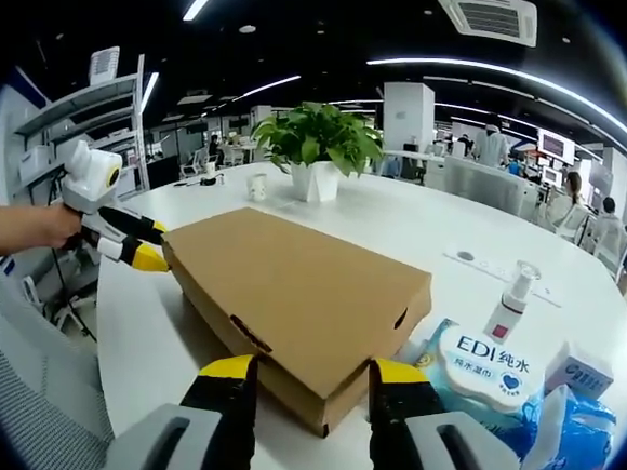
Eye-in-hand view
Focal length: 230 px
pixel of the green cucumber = not visible
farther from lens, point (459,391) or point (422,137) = point (422,137)
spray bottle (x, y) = (508,294)
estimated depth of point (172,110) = 4.836 m
